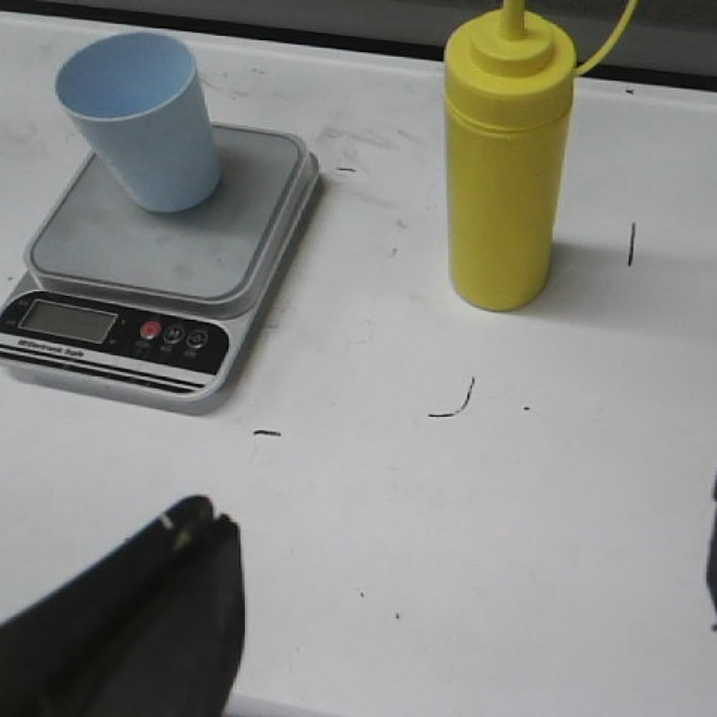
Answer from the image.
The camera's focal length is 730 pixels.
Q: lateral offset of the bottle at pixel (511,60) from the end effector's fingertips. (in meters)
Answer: 0.023 meters right
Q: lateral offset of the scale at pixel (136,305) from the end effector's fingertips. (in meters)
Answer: 0.191 meters left
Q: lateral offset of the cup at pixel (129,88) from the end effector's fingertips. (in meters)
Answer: 0.190 meters left
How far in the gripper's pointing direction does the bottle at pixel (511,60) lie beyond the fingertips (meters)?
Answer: 0.243 meters
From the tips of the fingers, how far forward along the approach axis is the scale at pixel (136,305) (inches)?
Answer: 12.6 inches
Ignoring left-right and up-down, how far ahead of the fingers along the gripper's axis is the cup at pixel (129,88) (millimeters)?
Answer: 357 millimeters
